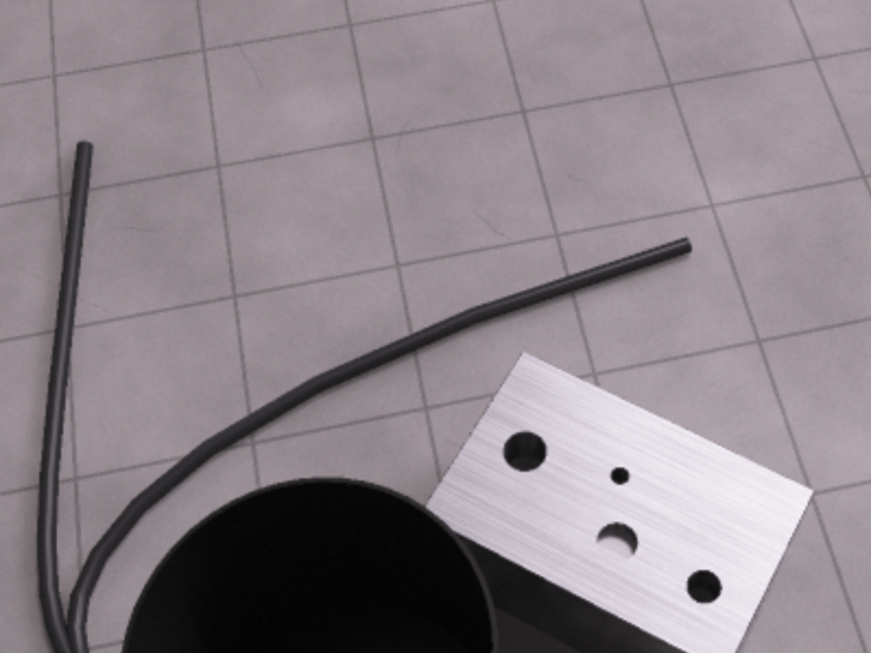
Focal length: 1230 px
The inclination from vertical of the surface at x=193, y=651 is 2°.
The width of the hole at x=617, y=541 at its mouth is 10 mm.
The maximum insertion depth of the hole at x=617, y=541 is 5 mm.
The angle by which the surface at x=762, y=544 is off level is 0°.
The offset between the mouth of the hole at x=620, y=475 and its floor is 8 mm.
